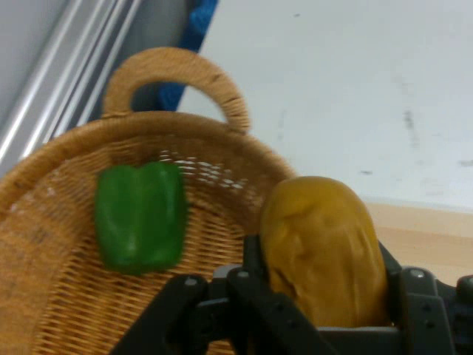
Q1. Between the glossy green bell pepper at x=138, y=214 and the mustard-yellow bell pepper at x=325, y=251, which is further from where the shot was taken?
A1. The glossy green bell pepper.

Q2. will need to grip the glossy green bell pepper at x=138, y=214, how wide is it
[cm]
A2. 6.2 centimeters.

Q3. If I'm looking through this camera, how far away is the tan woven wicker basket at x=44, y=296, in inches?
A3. 13.7 inches.

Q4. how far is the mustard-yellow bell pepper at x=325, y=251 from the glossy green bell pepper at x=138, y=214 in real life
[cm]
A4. 18.6 centimeters.

